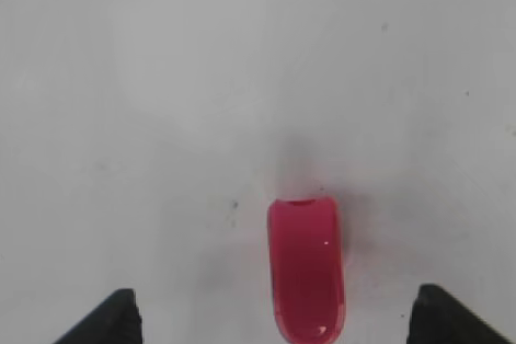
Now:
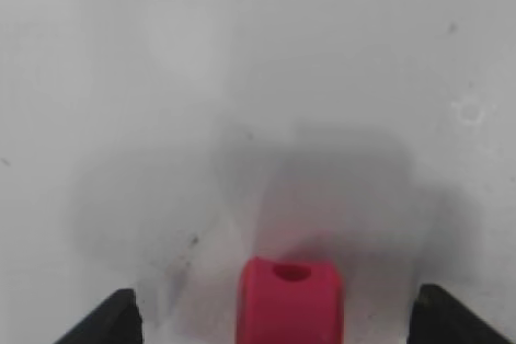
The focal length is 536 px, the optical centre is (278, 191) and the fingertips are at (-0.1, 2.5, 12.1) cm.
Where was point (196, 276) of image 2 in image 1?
[239, 228]
